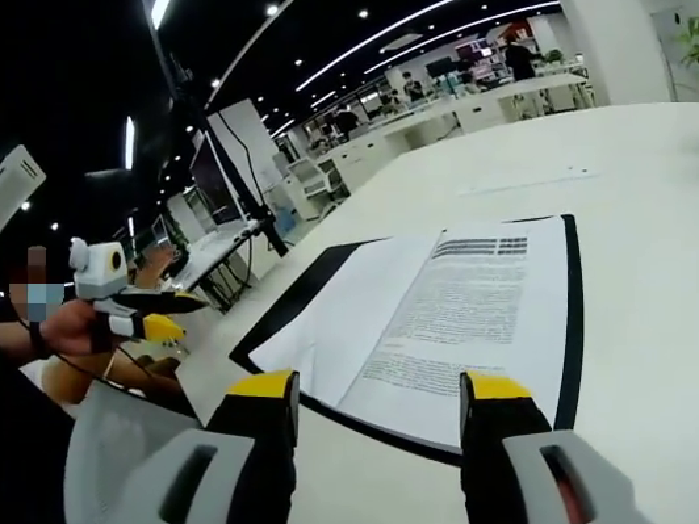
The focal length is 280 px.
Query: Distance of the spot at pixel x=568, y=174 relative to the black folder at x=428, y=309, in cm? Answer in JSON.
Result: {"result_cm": 36.6}
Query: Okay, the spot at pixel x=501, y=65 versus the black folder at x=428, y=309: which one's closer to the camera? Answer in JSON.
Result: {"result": "black folder at x=428, y=309"}
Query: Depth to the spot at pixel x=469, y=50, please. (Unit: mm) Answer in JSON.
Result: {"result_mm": 3476}
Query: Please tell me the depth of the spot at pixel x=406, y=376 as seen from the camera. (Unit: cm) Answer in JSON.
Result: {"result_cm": 22.9}
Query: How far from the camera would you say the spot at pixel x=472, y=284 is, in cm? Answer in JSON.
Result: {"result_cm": 28.1}
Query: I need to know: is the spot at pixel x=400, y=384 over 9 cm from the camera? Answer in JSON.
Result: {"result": true}
